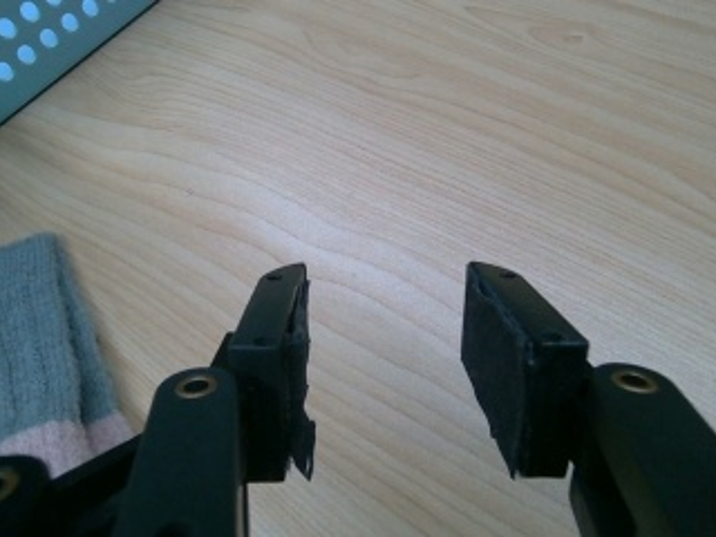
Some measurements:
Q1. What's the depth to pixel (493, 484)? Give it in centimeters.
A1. 16.2cm.

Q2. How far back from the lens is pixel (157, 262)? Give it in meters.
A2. 0.212m.

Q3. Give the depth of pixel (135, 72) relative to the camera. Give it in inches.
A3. 10.8in.

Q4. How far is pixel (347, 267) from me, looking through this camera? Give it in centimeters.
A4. 20.4cm.

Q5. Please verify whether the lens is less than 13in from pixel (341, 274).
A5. Yes.

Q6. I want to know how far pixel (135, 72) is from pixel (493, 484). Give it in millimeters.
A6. 276mm.

